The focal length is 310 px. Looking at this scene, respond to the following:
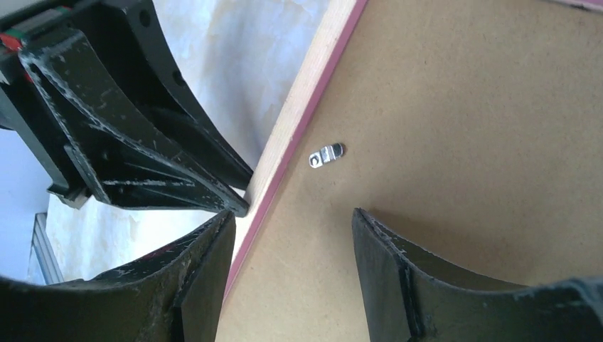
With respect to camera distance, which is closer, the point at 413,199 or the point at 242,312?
the point at 413,199

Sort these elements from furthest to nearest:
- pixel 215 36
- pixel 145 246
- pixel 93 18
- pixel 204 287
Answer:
pixel 145 246 > pixel 215 36 > pixel 93 18 > pixel 204 287

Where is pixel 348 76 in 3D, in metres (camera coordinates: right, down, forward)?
(0.024, -0.049, 0.158)

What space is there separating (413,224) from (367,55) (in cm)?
8.4

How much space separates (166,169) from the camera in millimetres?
166

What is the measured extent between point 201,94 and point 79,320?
0.230 m

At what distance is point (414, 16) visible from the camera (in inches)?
5.41

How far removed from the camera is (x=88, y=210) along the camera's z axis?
0.432 meters

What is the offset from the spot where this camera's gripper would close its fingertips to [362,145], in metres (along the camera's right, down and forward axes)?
(0.034, -0.034, 0.005)

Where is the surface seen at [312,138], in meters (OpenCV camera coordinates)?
(0.006, -0.019, 0.170)

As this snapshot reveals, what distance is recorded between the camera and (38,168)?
1.908 feet

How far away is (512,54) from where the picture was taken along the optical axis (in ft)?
0.379

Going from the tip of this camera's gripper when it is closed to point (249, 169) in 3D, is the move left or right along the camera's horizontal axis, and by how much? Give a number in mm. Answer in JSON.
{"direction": "left", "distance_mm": 28}

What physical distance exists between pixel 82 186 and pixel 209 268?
0.115 m

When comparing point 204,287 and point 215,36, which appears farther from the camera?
point 215,36

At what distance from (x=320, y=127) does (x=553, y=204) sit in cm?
10.6

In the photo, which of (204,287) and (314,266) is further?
(314,266)

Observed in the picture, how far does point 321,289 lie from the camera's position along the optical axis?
17.1cm

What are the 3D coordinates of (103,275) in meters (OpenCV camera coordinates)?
(-0.047, 0.024, 0.073)

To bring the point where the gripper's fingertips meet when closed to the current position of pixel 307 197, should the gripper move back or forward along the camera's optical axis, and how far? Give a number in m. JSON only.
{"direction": "forward", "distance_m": 0.027}

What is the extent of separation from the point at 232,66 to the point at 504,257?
0.205 m

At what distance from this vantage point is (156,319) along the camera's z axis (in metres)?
0.066

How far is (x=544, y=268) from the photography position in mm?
110

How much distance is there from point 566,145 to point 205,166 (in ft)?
0.561

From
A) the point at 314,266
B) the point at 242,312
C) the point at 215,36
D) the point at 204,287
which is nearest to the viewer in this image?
the point at 204,287

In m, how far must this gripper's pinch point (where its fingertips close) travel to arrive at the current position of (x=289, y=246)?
0.044

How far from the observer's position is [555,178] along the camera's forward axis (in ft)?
0.354
